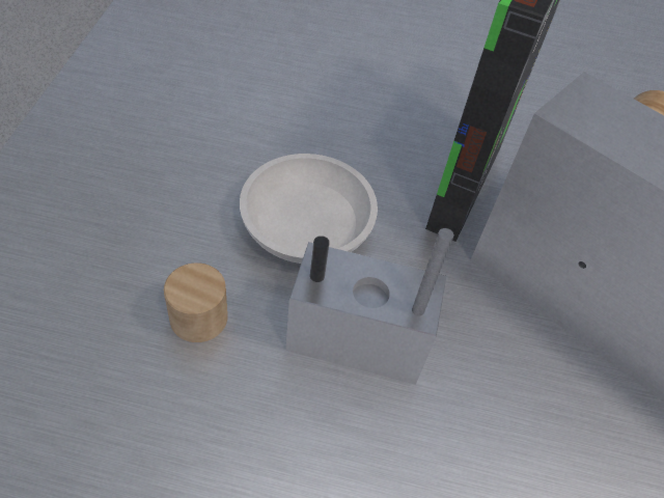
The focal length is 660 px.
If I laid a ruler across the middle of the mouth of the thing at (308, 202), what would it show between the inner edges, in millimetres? 77 mm.
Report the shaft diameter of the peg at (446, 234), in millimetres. 6 mm.
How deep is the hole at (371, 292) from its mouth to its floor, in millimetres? 6 mm.
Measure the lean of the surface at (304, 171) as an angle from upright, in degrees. 30°.
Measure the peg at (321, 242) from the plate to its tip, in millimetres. 28 mm.
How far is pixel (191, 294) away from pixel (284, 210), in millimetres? 101 mm.
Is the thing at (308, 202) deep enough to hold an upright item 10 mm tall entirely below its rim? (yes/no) Yes.
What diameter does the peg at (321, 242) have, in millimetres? 8 mm.
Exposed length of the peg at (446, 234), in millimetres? 61 mm.
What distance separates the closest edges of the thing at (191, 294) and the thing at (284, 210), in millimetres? 36 mm.
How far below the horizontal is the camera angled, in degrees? 53°.
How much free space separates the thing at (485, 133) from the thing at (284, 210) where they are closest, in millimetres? 34 mm.
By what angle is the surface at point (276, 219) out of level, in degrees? 0°.
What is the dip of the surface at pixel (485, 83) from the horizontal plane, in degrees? 90°.
